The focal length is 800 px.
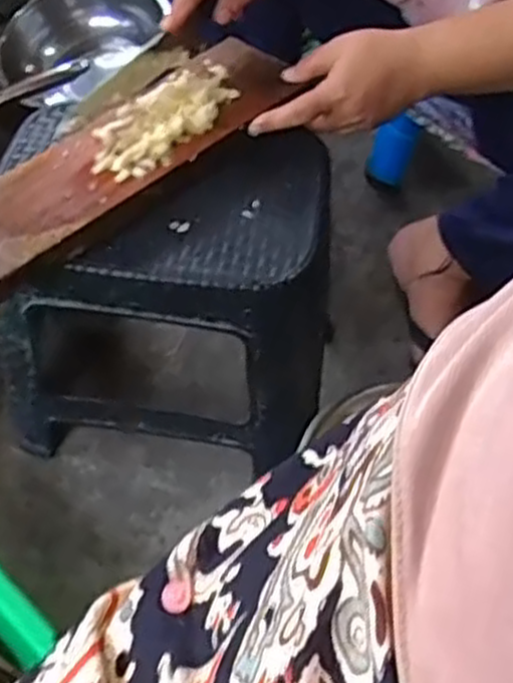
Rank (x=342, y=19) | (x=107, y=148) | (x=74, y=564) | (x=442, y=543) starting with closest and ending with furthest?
(x=442, y=543), (x=107, y=148), (x=74, y=564), (x=342, y=19)

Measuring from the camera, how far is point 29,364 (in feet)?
2.353

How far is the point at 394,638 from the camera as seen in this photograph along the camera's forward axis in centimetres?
17.4

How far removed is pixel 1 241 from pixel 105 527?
1.120 feet

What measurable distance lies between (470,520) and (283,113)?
525mm

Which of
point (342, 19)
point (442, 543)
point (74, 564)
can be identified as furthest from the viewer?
point (342, 19)

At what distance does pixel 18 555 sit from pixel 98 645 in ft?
1.783

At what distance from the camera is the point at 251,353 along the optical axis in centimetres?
66.8

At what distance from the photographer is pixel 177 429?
763 millimetres

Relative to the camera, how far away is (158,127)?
0.621m

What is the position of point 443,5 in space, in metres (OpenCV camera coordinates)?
(0.175, -0.314, 0.714)

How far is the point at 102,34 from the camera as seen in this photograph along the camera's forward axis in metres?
1.120

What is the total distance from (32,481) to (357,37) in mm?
533

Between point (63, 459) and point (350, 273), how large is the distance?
1.276 feet

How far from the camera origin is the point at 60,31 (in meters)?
1.102

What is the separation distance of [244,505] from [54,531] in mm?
573

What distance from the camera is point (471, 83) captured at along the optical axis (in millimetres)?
653

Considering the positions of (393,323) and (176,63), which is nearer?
(176,63)

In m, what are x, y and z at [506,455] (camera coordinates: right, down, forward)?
(0.048, 0.022, 0.161)

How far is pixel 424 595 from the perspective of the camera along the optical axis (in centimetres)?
17.1

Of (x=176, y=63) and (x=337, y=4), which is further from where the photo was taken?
(x=337, y=4)

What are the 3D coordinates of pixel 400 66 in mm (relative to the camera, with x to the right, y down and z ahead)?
(117, -223, 626)

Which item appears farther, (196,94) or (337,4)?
(337,4)
